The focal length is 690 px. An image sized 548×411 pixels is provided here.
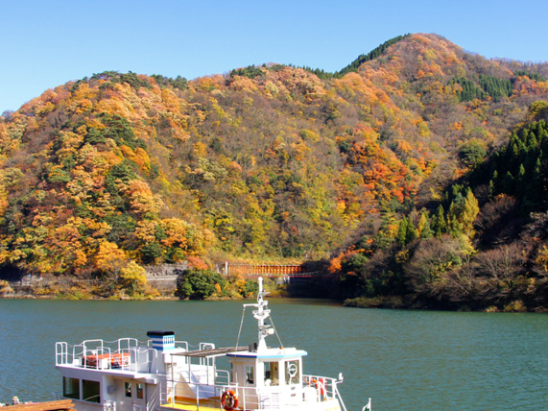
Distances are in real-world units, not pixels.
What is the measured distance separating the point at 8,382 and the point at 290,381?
2146 centimetres

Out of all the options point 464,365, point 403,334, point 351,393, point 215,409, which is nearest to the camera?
point 215,409

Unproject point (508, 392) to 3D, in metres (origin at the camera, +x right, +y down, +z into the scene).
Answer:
(11.20, 8.92, 32.59)

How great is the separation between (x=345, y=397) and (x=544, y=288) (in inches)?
1951

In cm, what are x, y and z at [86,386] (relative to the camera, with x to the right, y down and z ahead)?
(-724, 702, 2715)

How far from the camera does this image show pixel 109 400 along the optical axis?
26.2 metres

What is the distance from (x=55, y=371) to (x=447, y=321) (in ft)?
131

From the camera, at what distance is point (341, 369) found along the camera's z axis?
39.5 meters

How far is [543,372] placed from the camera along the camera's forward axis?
36.9 metres

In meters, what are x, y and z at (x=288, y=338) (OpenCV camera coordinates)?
(1.16, 10.41, 54.10)

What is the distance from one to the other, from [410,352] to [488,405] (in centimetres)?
1537

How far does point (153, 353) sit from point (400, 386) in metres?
14.5

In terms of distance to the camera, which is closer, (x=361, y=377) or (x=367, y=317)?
(x=361, y=377)

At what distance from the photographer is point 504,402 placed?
100 ft

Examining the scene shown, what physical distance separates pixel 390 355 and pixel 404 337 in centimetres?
1032

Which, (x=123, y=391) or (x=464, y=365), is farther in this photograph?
(x=464, y=365)

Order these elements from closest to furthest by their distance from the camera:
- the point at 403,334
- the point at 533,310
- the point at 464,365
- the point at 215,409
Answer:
the point at 215,409 < the point at 464,365 < the point at 403,334 < the point at 533,310

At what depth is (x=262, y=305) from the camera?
22918 millimetres

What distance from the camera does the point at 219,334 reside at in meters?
56.4

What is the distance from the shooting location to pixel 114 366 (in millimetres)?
27089

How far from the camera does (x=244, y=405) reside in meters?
22.1

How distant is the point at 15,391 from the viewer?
35.3 metres

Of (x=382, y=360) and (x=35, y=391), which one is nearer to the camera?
(x=35, y=391)
